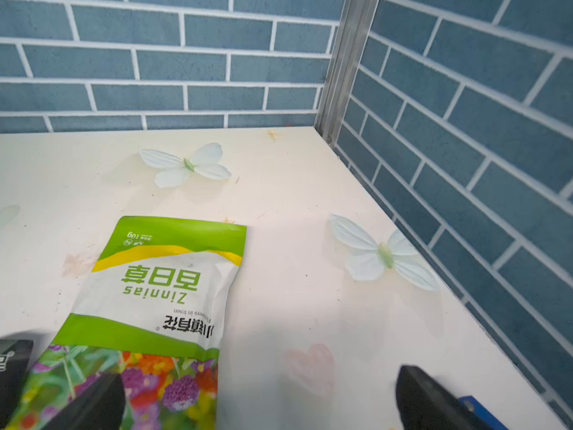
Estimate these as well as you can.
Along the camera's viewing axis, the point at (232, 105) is 44.6 cm out.
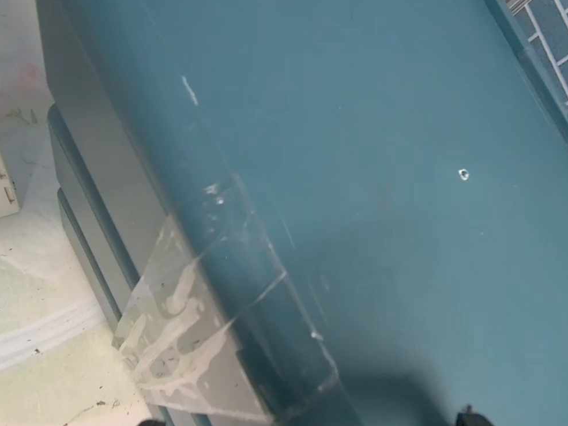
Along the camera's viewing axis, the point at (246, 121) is 9.8 cm out.
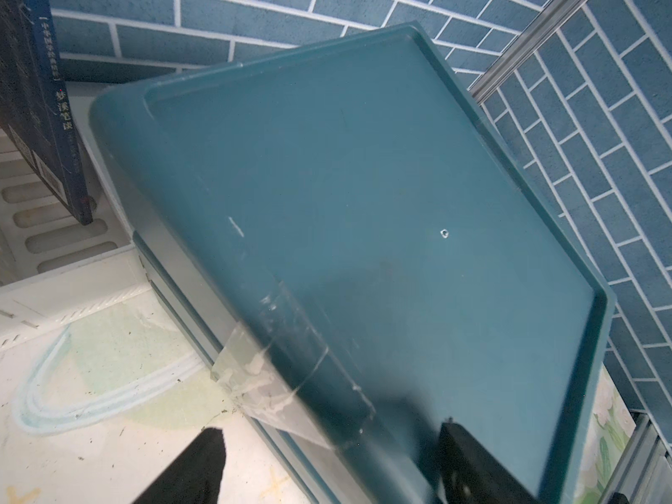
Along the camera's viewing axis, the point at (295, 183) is 10.8 cm out.
